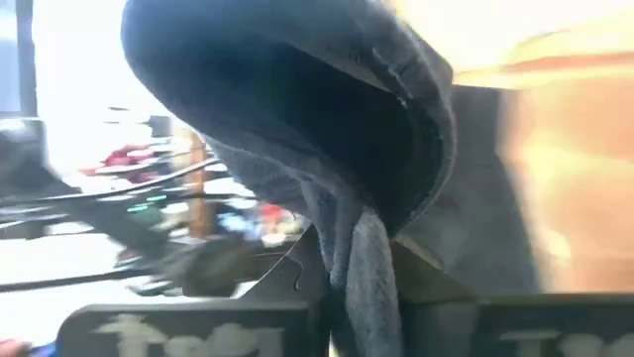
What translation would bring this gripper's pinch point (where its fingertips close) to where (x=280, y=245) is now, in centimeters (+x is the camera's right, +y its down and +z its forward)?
(-5.2, 6.2, 28.6)

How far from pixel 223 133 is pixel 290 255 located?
3.8 cm

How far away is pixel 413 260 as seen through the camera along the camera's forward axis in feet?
0.237

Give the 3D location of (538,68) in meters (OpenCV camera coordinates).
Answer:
(0.140, -0.069, 0.200)

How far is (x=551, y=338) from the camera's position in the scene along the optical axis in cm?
3.6

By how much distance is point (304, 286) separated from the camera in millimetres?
61

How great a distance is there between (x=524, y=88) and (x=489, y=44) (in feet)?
0.153

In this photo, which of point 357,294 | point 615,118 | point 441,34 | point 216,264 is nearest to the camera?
point 357,294

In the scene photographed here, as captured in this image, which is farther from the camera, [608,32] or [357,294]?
[608,32]

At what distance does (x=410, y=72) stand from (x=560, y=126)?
0.158m

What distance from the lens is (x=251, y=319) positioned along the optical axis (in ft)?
0.113

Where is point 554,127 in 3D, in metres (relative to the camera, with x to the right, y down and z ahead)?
(0.142, -0.031, 0.190)

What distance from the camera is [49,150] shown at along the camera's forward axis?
0.351 metres

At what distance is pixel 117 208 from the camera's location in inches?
14.38

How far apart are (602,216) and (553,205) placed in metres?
0.023

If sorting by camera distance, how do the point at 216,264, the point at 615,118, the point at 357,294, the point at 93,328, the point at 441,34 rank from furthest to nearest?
the point at 216,264
the point at 441,34
the point at 615,118
the point at 357,294
the point at 93,328

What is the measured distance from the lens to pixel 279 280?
6.4cm

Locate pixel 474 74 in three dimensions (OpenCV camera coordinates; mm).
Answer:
(120, -78, 242)

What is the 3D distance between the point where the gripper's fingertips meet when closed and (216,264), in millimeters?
290

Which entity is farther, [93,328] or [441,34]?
[441,34]

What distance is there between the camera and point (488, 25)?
0.234 m

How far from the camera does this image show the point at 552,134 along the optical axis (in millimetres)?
191

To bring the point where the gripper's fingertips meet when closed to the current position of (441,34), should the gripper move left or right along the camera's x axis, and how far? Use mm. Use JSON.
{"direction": "right", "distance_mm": 96}

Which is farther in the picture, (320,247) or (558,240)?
(558,240)

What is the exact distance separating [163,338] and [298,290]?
28 millimetres

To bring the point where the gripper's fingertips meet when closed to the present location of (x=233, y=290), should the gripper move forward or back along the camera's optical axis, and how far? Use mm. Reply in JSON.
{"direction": "forward", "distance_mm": 246}

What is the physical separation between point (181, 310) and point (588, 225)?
21.4 cm
